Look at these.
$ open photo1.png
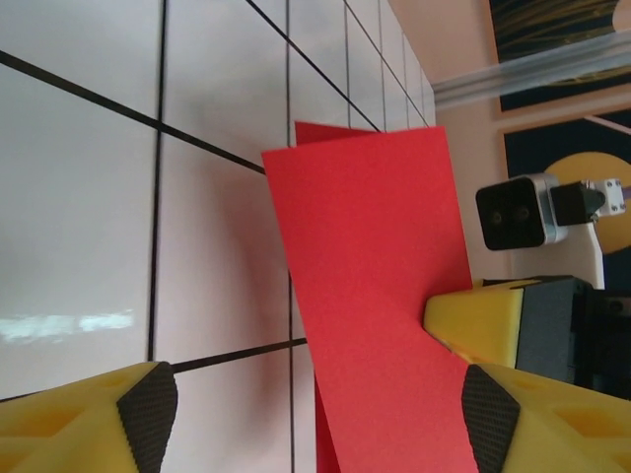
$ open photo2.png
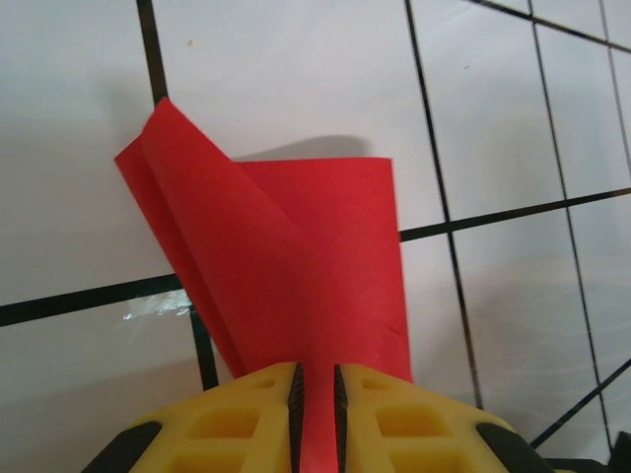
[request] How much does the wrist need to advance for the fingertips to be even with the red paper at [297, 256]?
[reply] ~0.011 m
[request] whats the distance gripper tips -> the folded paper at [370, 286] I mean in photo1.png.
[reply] ~0.079 m
